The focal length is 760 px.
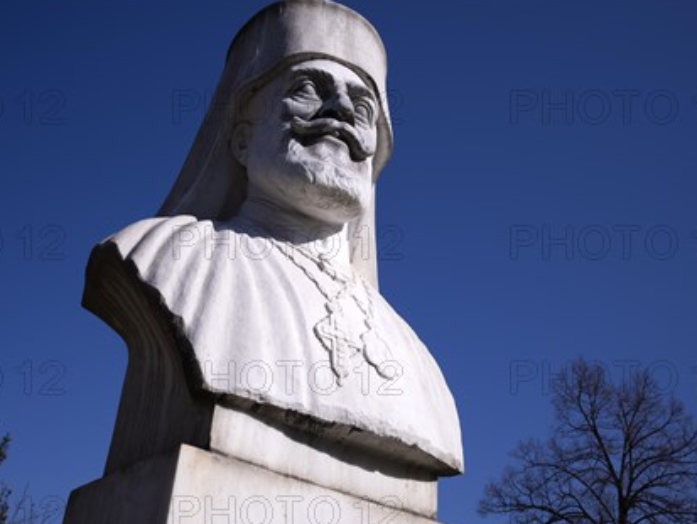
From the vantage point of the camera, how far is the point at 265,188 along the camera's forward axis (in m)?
3.16

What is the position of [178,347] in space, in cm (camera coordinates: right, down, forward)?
(-53, 26, 233)

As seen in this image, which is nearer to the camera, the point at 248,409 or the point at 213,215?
the point at 248,409

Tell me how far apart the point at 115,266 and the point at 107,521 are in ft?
2.71

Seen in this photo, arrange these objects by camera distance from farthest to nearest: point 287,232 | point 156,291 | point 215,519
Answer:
point 287,232 → point 156,291 → point 215,519

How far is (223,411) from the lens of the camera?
7.34 feet

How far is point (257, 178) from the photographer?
3180 mm

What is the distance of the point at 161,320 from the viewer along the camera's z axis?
7.91ft

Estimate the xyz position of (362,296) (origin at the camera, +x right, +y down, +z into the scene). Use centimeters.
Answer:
(5, 14, 307)

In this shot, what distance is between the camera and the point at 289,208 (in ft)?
10.3

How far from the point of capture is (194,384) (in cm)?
222

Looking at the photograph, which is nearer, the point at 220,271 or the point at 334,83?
the point at 220,271

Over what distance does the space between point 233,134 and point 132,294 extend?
1.12 m

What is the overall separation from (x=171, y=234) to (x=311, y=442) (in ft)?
3.02

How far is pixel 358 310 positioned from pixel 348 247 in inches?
22.1

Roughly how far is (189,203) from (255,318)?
931 mm

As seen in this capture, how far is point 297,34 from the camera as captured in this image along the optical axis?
3282 mm

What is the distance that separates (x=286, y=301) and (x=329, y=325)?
18cm

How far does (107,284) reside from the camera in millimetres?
2668

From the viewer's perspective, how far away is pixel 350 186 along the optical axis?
120 inches

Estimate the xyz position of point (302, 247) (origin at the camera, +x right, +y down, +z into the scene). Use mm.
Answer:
(-188, -59, 3105)

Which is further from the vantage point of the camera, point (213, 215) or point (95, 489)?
point (213, 215)

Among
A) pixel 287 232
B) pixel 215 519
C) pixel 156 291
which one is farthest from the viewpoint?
pixel 287 232
